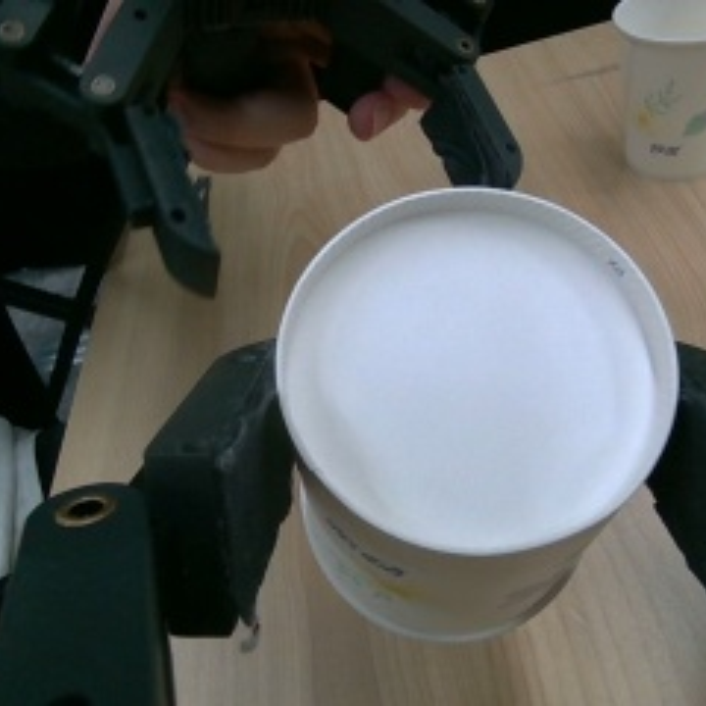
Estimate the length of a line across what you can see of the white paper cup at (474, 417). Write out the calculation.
Real size ≈ 5.1 cm
Endpoints: (300, 283), (607, 520)
Size in the image = √((607 − 300)² + (520 − 283)²) = 388 px
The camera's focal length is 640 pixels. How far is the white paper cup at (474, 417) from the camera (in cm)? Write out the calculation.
Distance = focal length × real size ÷ size in the image = 640 × 5.1 ÷ 388 = 8.4 cm
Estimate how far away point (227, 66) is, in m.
0.210
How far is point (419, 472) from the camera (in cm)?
8.2
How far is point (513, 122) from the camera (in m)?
0.422
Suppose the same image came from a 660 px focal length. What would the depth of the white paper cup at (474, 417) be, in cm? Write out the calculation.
Distance = focal length × real size ÷ size in the image = 660 × 5.1 ÷ 388 = 8.7 cm
